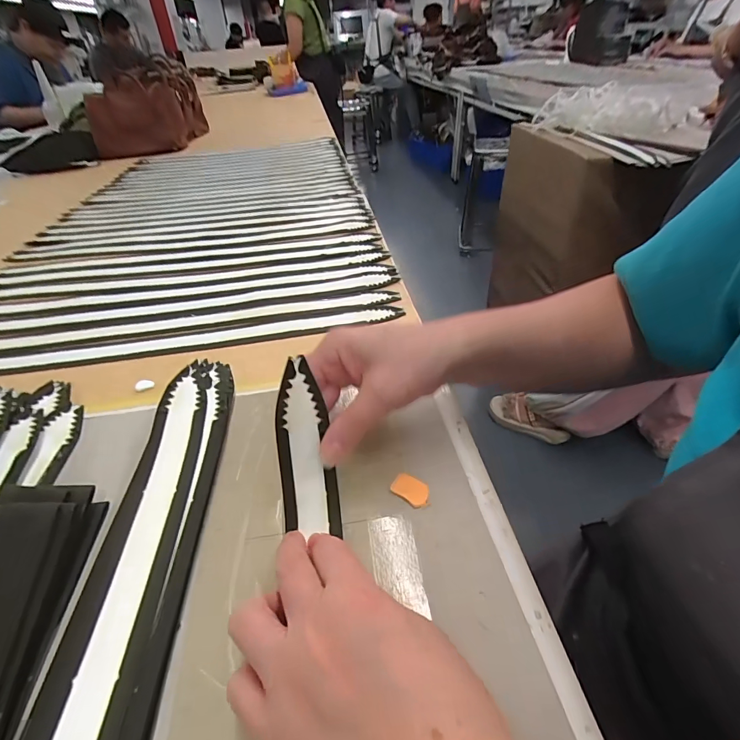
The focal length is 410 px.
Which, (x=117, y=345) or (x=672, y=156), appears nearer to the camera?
(x=117, y=345)

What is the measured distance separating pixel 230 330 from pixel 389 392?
0.802 feet

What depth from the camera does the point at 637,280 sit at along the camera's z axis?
0.31 meters

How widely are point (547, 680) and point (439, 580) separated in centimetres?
6.7

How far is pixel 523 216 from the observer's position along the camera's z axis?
1.64 m

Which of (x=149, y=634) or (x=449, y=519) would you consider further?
(x=449, y=519)

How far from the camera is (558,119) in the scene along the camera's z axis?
1.26m

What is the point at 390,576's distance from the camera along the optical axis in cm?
24.0

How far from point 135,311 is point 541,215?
151.3 cm

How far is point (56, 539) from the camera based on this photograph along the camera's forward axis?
0.24m

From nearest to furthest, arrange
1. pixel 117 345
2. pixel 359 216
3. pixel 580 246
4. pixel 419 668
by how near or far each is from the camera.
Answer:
pixel 419 668 → pixel 117 345 → pixel 359 216 → pixel 580 246

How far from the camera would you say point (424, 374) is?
0.27 m

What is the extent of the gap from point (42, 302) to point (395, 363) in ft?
1.63

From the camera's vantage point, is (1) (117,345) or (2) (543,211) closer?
(1) (117,345)

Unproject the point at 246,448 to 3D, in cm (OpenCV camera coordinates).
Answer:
(-9.4, 5.9, 30.9)

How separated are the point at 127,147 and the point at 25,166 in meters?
0.28

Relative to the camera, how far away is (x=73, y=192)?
3.947 feet

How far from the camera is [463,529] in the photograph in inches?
10.40

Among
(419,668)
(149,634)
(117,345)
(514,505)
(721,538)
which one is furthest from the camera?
(514,505)

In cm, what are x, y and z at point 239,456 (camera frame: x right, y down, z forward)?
(-9.7, 6.5, 30.3)

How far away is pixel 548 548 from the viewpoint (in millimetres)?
835

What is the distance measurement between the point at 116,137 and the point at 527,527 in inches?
59.60

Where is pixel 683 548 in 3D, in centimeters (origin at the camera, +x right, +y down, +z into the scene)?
(14.6, 8.3, 19.0)
